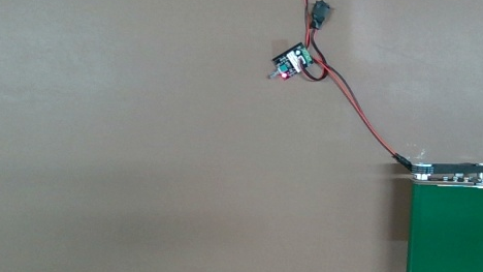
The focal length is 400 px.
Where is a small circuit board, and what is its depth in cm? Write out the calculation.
Location: (290, 63)
Edges: (269, 75), (307, 52)
Size in the image = √((307 − 269)² + (75 − 52)²) = 44 px
Real size ≈ 6.4 cm
Depth = focal length × real size / size in the image = 400 × 6.4 / 44 = 58.2 cm
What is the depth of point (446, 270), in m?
0.541
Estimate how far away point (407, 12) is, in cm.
58.2
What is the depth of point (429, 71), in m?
0.590
